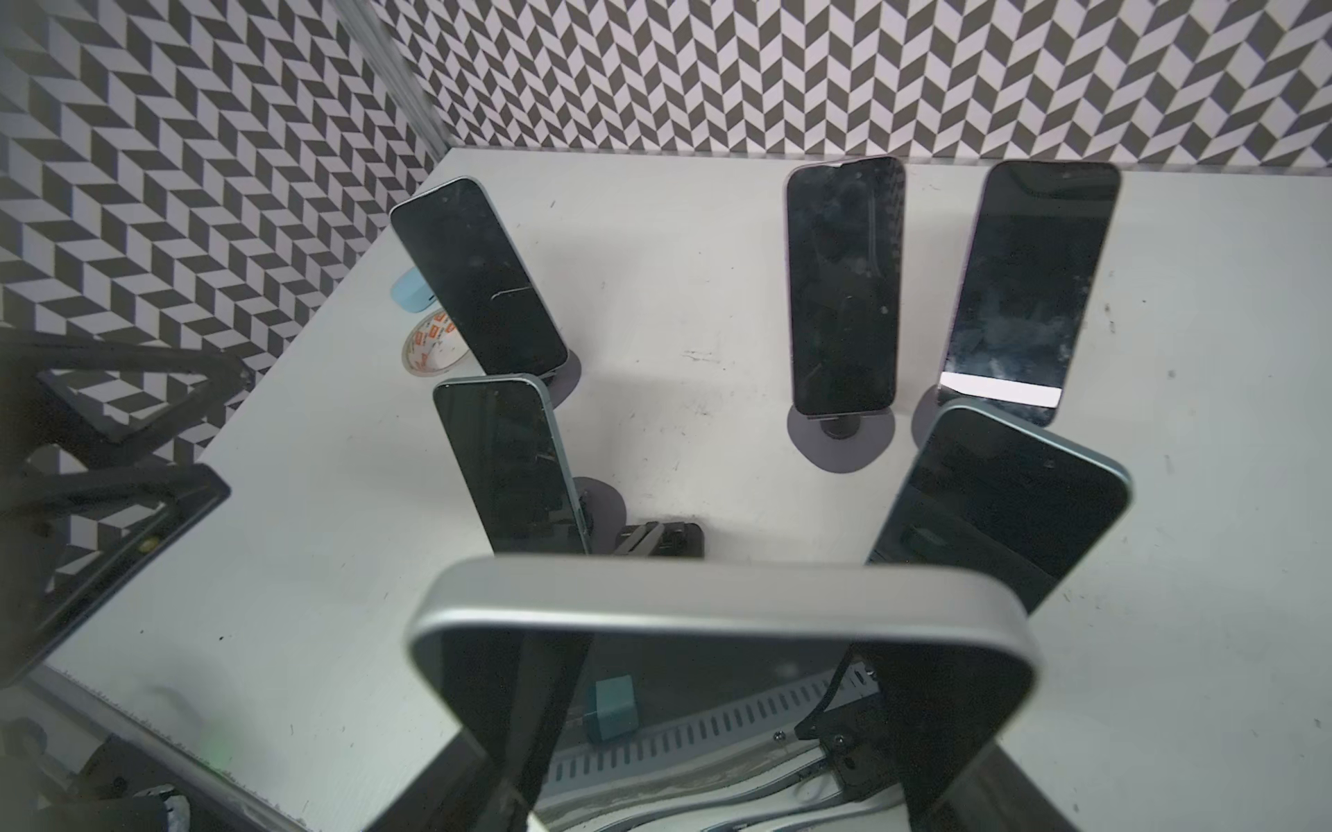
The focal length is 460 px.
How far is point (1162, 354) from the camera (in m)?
0.36
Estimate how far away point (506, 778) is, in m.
0.07
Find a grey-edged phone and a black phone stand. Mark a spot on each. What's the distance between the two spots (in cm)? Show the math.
Grey-edged phone: at (1006, 504), depth ~ 18.4 cm
Black phone stand: at (839, 443), depth ~ 37.4 cm
Gap across the image ~ 2.4 cm
Depth gap = 37.4 - 18.4 = 19.0 cm
Distance = sqrt(gap across the image**2 + depth gap**2) = sqrt(2.4**2 + 19.0**2) = 19.2 cm
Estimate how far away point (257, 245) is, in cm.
55.2
